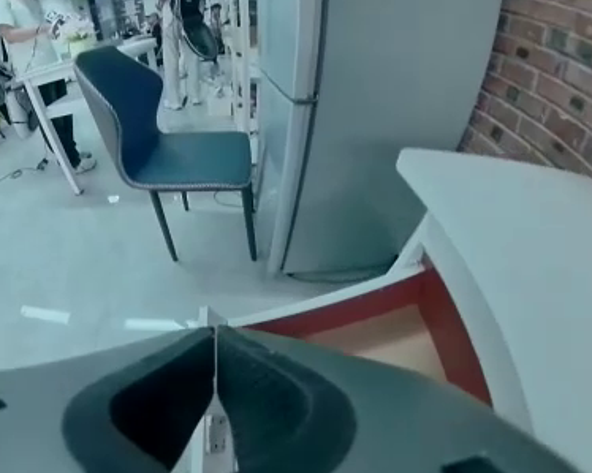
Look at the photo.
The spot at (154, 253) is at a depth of 0.91 meters.
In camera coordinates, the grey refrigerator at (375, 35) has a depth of 0.40 meters.
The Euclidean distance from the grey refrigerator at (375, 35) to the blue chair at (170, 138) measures 0.76 meters.
